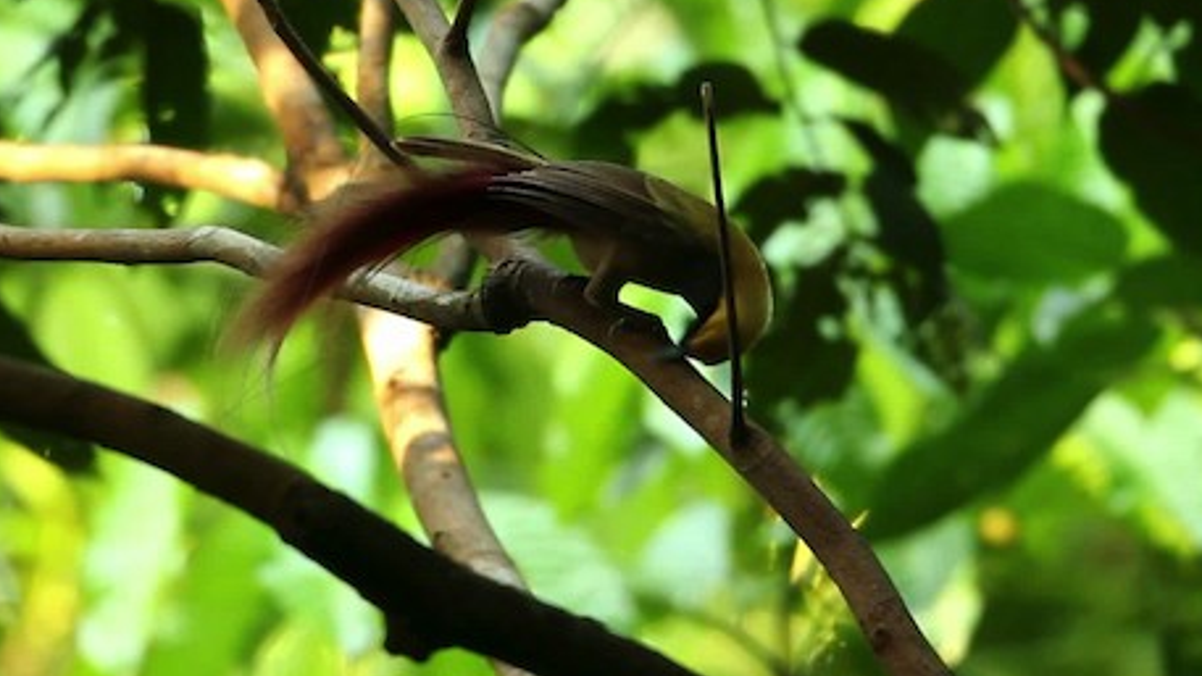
The bird located at 532,201 has a depth from the camera of 2.12 m.
The spot at pixel 508,214 lies at roughly 2.16 m from the camera.
Seen from the camera, of the spot at pixel 650,259 and the spot at pixel 309,530 the further one is the spot at pixel 650,259.
From the viewpoint of this photo, the spot at pixel 616,324 is 2.09 m away.
